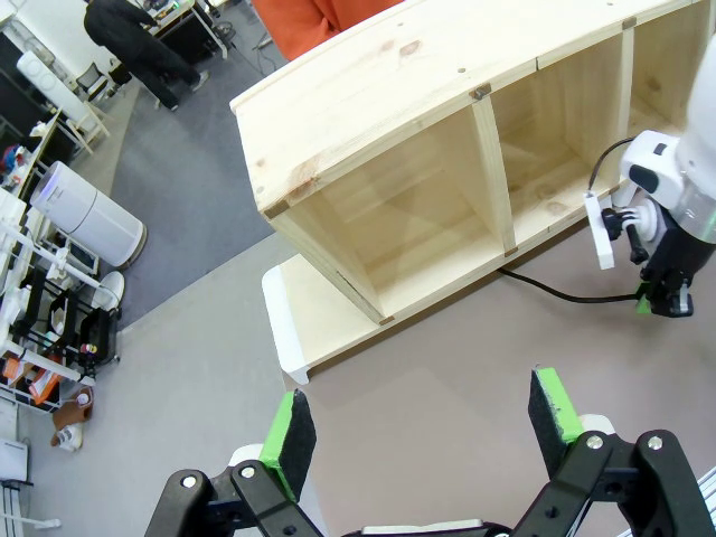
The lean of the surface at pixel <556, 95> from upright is 2 deg.
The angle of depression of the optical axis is 53 deg.
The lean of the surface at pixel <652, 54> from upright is 0 deg.
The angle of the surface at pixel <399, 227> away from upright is 87 deg.
